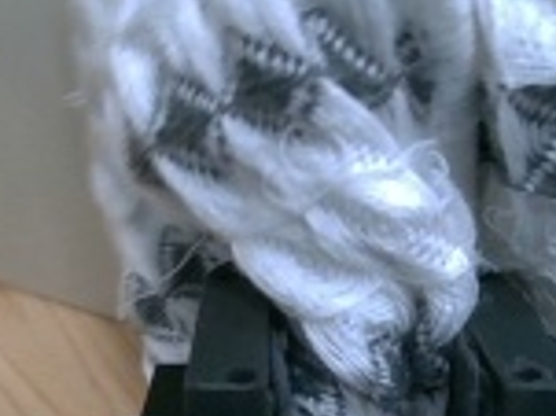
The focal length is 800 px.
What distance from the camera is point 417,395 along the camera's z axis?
0.082m

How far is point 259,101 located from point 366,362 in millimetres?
28

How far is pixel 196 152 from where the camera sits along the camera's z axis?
0.081 metres

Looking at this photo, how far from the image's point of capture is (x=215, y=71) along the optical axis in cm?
8.0

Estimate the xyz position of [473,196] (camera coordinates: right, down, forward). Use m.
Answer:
(0.020, -0.001, 0.083)

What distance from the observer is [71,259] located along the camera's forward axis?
15.9 cm

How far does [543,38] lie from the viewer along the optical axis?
0.252 feet

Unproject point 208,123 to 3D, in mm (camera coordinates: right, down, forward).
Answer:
(-7, -8, 80)

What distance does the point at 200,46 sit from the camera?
3.15 inches

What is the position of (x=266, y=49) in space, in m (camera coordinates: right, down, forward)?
(-0.001, -0.015, 0.078)

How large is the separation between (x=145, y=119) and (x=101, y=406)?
0.086 m

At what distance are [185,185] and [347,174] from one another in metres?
0.017

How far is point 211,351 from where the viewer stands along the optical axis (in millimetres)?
76

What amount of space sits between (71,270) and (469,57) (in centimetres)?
10.4

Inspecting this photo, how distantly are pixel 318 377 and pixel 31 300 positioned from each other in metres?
0.093

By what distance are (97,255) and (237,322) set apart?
8.3 cm

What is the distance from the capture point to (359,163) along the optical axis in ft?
0.255

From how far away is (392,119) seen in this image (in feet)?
0.264
